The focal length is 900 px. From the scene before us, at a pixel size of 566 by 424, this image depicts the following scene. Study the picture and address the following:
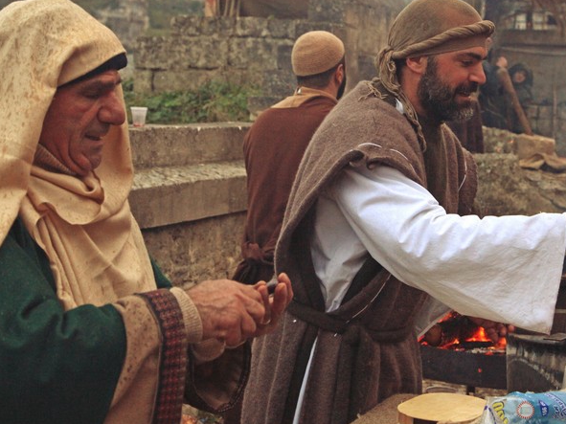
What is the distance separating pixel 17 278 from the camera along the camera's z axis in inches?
76.7

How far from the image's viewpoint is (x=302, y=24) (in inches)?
384

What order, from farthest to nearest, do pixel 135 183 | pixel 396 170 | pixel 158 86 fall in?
pixel 158 86 > pixel 135 183 > pixel 396 170

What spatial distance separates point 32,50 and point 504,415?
1.48m

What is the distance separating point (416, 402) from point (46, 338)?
1.03m

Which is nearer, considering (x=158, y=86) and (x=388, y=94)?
(x=388, y=94)

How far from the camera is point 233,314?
6.87 feet

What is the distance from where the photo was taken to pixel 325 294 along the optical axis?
304 centimetres

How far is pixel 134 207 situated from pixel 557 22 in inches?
477

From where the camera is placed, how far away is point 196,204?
241 inches

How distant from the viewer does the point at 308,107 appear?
17.8 ft

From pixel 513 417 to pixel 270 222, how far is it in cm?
298

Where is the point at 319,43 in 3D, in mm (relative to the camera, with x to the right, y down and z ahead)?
(228, -1058, 5606)

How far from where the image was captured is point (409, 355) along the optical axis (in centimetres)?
313

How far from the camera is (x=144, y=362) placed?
6.40 ft

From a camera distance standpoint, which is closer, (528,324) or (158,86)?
(528,324)

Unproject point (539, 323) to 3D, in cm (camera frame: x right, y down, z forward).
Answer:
(74, 32, 258)

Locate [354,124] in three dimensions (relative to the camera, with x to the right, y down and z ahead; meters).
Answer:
(0.24, -0.29, 2.93)

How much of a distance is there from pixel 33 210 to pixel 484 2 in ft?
45.8

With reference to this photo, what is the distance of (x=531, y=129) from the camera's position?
15320mm

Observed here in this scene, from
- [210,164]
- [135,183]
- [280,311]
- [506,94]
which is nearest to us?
[280,311]

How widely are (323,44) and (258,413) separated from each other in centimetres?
299

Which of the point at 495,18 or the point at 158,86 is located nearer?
the point at 158,86
